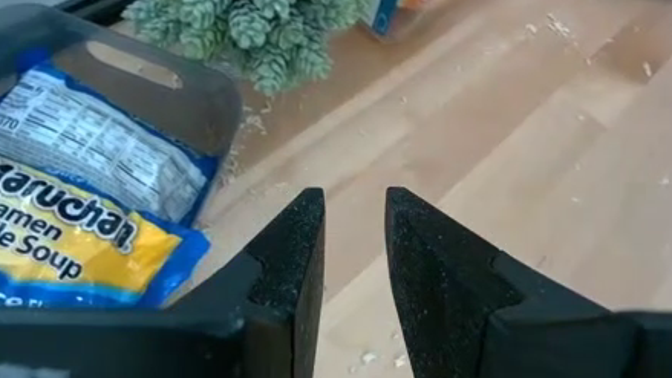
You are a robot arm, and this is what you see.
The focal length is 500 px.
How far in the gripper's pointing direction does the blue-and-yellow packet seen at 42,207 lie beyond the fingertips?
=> 9.6 cm.
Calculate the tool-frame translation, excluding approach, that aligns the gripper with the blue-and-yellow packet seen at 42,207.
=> Left 12.8 cm, down 5.6 cm.
